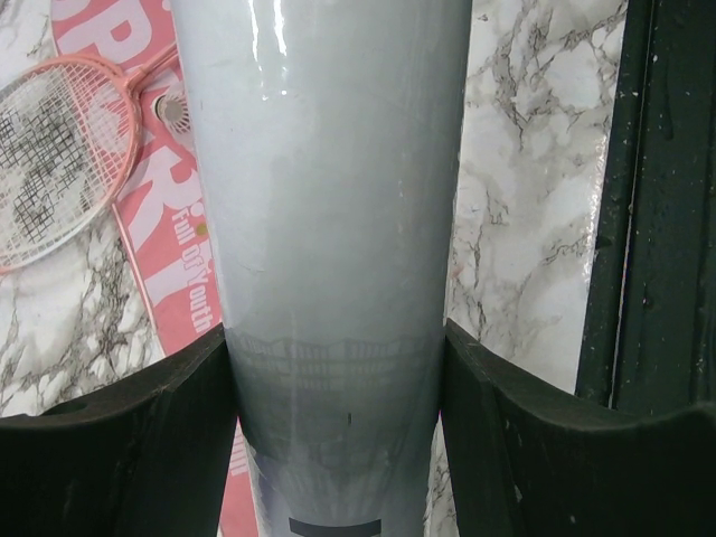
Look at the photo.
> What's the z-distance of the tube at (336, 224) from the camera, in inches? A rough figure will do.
about 3 in
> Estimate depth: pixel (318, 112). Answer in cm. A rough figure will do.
about 8 cm
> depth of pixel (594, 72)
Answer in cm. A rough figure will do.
about 33 cm
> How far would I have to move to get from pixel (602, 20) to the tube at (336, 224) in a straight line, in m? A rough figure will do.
about 0.37 m
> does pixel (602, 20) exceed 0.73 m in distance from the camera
nope
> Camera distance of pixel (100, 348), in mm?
about 393 mm
